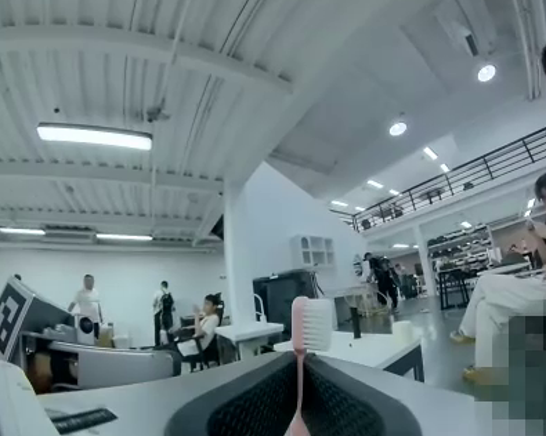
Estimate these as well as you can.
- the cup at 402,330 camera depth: 683 millimeters
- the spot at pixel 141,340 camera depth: 4047 millimeters
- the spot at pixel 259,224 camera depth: 3704 millimeters
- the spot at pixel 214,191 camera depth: 3107 millimeters
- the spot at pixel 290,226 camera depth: 4055 millimeters
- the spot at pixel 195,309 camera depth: 2430 millimeters
